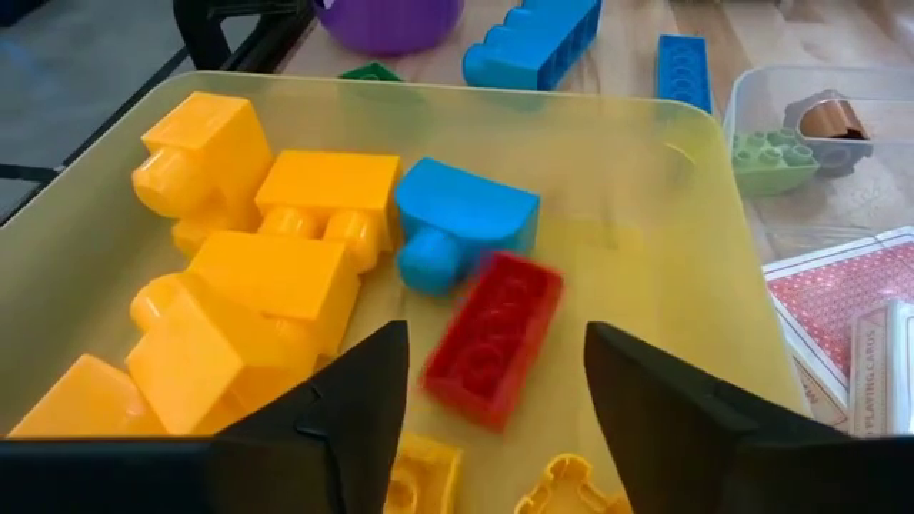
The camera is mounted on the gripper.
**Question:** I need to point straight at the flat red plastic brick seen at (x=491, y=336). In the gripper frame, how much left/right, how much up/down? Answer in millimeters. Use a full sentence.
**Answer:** The sideways and vertical offset from the gripper's axis to the flat red plastic brick seen at (x=491, y=336) is 2 millimeters to the right and 31 millimeters down.

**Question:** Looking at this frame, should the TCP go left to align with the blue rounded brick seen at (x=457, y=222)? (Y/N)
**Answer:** Y.

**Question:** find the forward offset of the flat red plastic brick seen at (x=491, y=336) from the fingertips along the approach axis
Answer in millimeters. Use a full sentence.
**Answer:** In the pointing direction, the distance still to close between the jaws and the flat red plastic brick seen at (x=491, y=336) is 58 millimeters.

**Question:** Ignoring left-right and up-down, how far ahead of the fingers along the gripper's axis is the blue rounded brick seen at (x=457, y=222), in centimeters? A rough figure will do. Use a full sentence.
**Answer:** Measured along the approach axis, the fingertips are short of the blue rounded brick seen at (x=457, y=222) by 10 centimeters.

